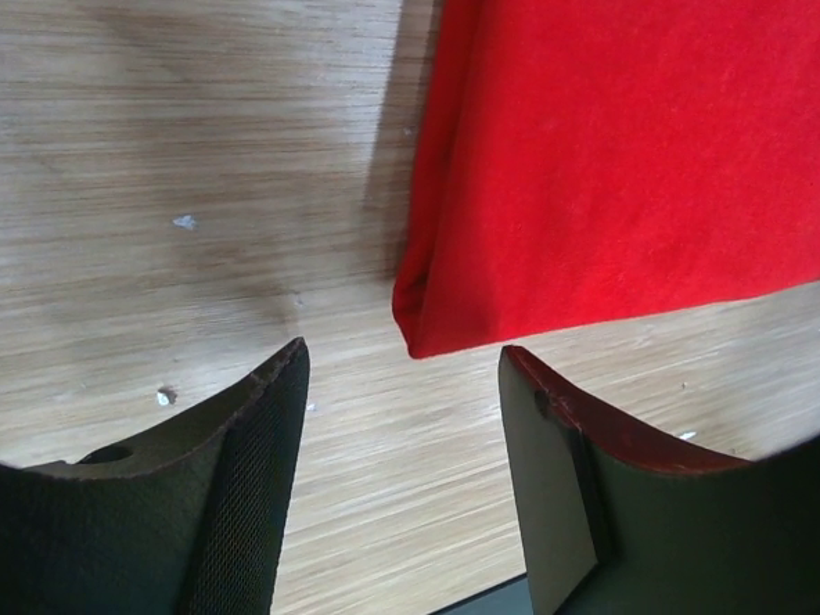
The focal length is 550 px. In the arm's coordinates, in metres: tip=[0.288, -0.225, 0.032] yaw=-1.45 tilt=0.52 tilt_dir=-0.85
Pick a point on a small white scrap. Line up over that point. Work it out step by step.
Small white scrap: at (186, 220)
Where the gripper would land: (398, 340)
Gap right in the image ≈ -0.046 m
Gap up in the image ≈ 0.041 m
Image right, in the arm's axes = (cos(yaw), sin(yaw)) = (cos(-1.45), sin(-1.45)) = (0.121, -0.993)
Image up, in the arm's axes = (-sin(yaw), cos(yaw)) = (0.993, 0.121)
Move = gap right * image right + gap up * image up = -0.046 * (0.121, -0.993) + 0.041 * (0.993, 0.121) = (0.035, 0.051) m
New position = tip + move = (0.288, -0.225) + (0.035, 0.051) = (0.323, -0.174) m
Distance to move = sqrt(0.035^2 + 0.051^2) = 0.062 m
Already lined up (within 0.02 m)? 0.062 >= 0.02, so no
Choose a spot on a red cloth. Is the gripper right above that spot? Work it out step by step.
Red cloth: at (642, 140)
Where the gripper would land: (398, 340)
Gap right in the image ≈ 0.074 m
Gap up in the image ≈ 0.047 m
Image right, in the arm's axes = (cos(yaw), sin(yaw)) = (cos(-1.45), sin(-1.45)) = (0.121, -0.993)
Image up, in the arm's axes = (-sin(yaw), cos(yaw)) = (0.993, 0.121)
Move = gap right * image right + gap up * image up = 0.074 * (0.121, -0.993) + 0.047 * (0.993, 0.121) = (0.056, -0.068) m
New position = tip + move = (0.288, -0.225) + (0.056, -0.068) = (0.344, -0.293) m
Distance to move = sqrt(0.056^2 + (-0.068)^2) = 0.088 m
Lined up (within 0.02 m)? 0.088 >= 0.02, so no
